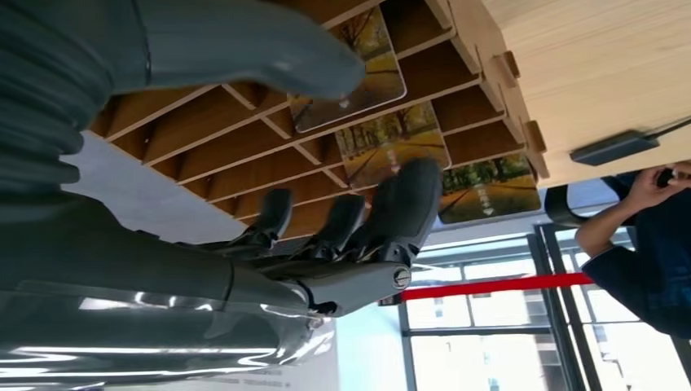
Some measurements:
Depth to the spot at pixel x=366, y=183, please. In centimeters, please.
20
